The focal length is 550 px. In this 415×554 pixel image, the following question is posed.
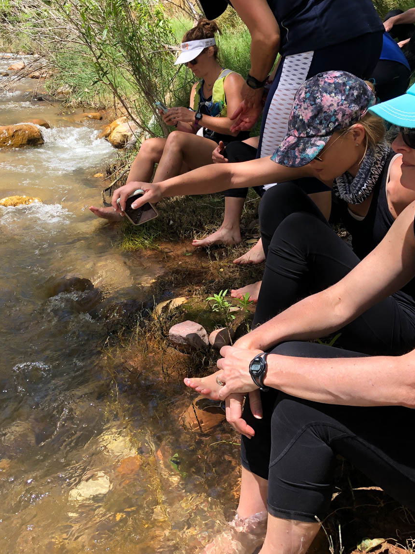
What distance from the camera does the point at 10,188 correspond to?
17.0 feet

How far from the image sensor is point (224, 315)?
277cm

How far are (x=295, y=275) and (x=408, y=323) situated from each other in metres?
0.40

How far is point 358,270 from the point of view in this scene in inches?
65.4

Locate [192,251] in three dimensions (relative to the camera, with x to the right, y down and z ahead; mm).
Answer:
(-99, -172, 3673)

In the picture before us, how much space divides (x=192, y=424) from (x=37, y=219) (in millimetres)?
2787

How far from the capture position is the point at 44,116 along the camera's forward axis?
8.39 metres

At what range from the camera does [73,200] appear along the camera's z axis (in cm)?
492

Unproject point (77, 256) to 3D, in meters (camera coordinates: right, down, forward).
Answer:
(-0.90, -0.14, 3.77)

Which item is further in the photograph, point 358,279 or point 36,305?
point 36,305

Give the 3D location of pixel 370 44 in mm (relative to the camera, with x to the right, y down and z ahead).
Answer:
(691, -984, 2326)

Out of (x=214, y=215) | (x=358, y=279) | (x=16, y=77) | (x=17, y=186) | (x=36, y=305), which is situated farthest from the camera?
(x=16, y=77)

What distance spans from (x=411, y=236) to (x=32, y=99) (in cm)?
958

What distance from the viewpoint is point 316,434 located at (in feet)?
4.71

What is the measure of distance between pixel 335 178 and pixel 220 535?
1.31 m

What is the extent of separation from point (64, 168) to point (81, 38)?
5.84ft

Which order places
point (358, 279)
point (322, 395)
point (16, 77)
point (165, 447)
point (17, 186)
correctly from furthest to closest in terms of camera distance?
point (16, 77)
point (17, 186)
point (165, 447)
point (358, 279)
point (322, 395)

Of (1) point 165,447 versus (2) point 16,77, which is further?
(2) point 16,77

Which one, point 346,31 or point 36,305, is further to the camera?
point 36,305

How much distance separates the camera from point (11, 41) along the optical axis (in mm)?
7888

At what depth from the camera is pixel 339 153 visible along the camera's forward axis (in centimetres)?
194

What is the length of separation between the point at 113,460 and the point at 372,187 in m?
1.41

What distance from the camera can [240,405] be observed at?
1.66 meters
